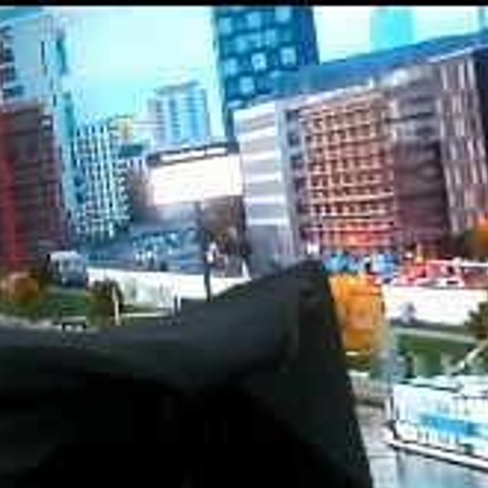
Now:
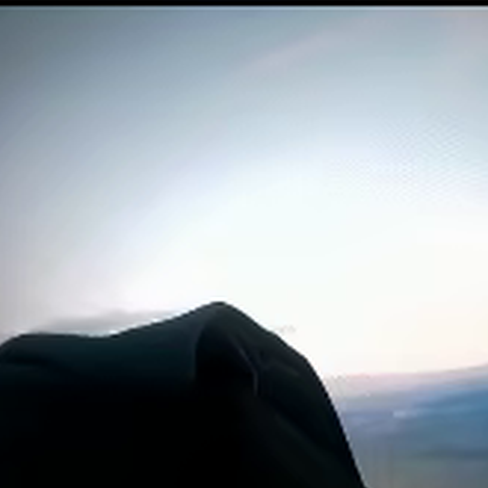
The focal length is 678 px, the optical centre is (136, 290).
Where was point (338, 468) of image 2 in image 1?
on the gripper
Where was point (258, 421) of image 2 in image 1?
on the gripper
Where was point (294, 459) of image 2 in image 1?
on the gripper
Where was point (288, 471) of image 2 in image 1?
on the gripper
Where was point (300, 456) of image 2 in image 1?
on the gripper
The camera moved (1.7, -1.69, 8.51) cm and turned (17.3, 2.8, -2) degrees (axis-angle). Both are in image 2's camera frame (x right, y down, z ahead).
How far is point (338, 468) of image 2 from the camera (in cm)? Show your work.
Match in image 1: it moves with the camera, so can't triangulate
Depth by eye ≈ 10.7 cm
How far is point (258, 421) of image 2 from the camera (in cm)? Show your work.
Match in image 1: it moves with the camera, so can't triangulate
Depth by eye ≈ 12.3 cm
